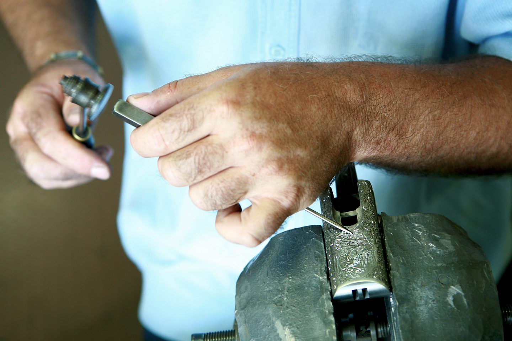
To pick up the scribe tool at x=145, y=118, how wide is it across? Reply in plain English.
The breadth of the scribe tool at x=145, y=118 is about 0.007 m.
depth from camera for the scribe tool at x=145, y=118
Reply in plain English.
Relative to the camera, the scribe tool at x=145, y=118 sits at a depth of 0.312 m.
